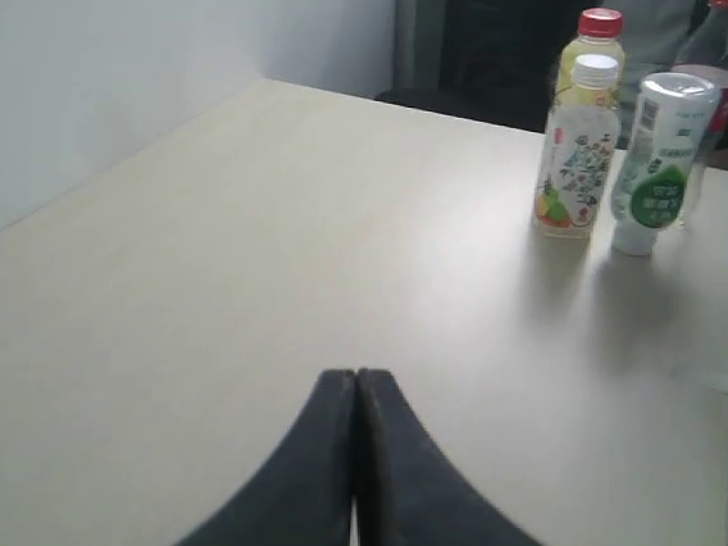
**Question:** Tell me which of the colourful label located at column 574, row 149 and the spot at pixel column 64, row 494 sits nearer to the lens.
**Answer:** the spot at pixel column 64, row 494

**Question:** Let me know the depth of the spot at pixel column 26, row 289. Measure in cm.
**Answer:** Estimated at 61.4 centimeters.

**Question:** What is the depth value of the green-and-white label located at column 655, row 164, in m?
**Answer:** Close to 0.566 meters.

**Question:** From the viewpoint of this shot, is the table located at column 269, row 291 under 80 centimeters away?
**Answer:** yep

